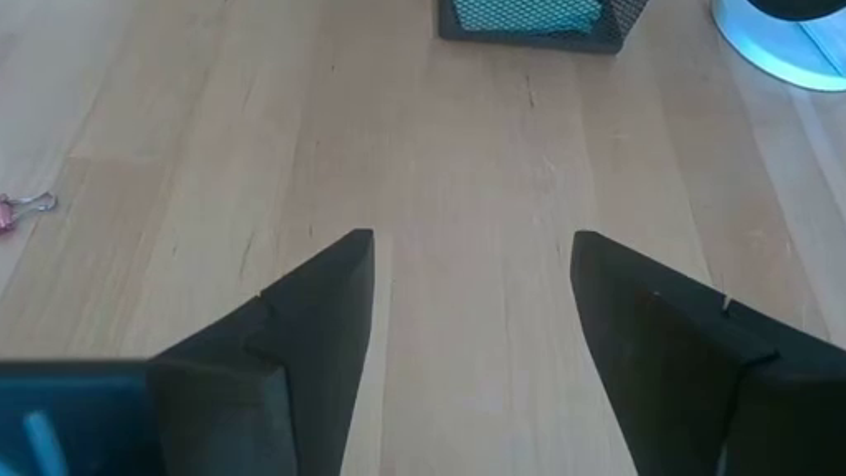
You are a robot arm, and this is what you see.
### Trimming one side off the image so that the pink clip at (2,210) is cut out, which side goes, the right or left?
left

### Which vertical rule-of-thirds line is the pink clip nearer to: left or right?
left

